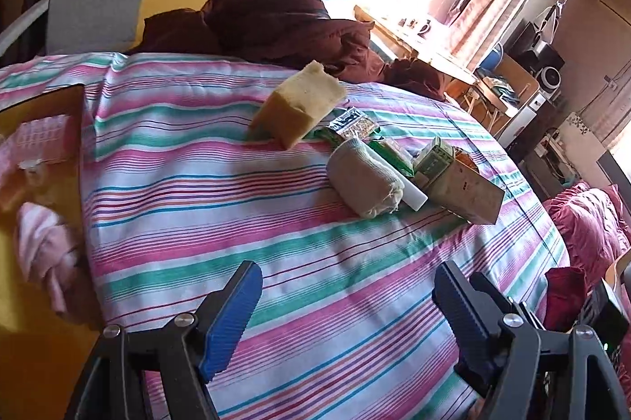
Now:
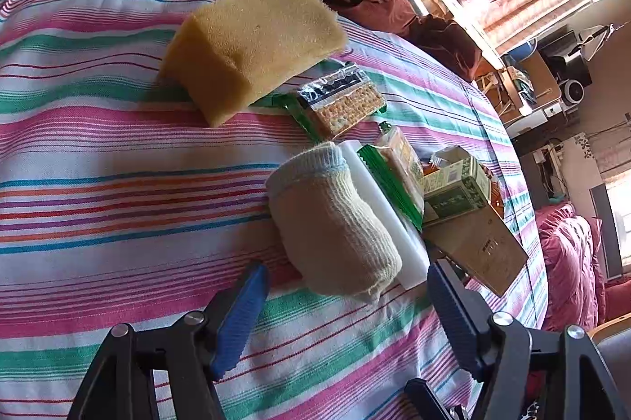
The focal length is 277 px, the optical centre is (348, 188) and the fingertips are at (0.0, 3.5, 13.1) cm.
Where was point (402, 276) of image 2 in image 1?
[408, 198]
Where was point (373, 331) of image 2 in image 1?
[406, 245]
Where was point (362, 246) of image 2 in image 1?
[380, 173]
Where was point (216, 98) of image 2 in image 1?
[292, 130]
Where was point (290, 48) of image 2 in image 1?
[324, 99]
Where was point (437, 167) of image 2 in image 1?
[421, 153]
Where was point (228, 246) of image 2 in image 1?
[312, 201]
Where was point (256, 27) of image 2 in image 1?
[306, 92]
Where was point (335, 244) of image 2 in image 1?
[366, 175]
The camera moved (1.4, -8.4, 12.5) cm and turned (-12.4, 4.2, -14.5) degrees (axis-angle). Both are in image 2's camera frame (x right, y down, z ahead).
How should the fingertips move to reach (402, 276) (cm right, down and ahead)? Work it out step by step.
In image 1: (408, 198)
Lens distortion: small
Without the rotation = (408, 198) rotated by (12.4, -4.2, 14.5) degrees = (391, 151)
Shift in y = 151 − 276 = -125 px
Pixels from centre = 151 − 188 = -37 px
Depth = (focal length × move down − pixels from centre × move ahead) / shift = (277 × (-8.4) − (-37) × 12.5) / (-125) = (-2326.8 − (-462.5)) / (-125) = -1864.3 / (-125) = 14.9 cm
Right of the camera ≈ 3.1 cm
Down from the camera ≈ 5.0 cm
From the fingertips = (right, down, depth) − fingertips = (3.1, 5.0, 14.9) − (0.0, 3.5, 13.1) = (3.1, 1.5, 1.8) cm
Is that point where the fingertips would close? no
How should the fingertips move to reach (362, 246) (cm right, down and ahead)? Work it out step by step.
In image 1: (380, 173)
Lens distortion: small
Without the rotation = (380, 173) rotated by (12.4, -4.2, 14.5) degrees = (371, 118)
Shift in y = 118 − 246 = -128 px
Pixels from centre = 118 − 188 = -70 px
Depth = (focal length × move down − pixels from centre × move ahead) / shift = (277 × (-8.4) − (-70) × 12.5) / (-128) = (-2326.8 − (-875)) / (-128) = -1451.8 / (-128) = 11.3 cm
Right of the camera = (x − centre x) × depth / focal length = (362 − 348) × 11.3 / 277 = 0.6 cm
Down from the camera = (y − centre y) × depth / focal length = (246 − 188) × 11.3 / 277 = 2.4 cm
From the fingertips = (right, down, depth) − fingertips = (0.6, 2.4, 11.3) − (0.0, 3.5, 13.1) = (0.6, -1.1, -1.8) cm
Is that point where the fingertips would close? maybe
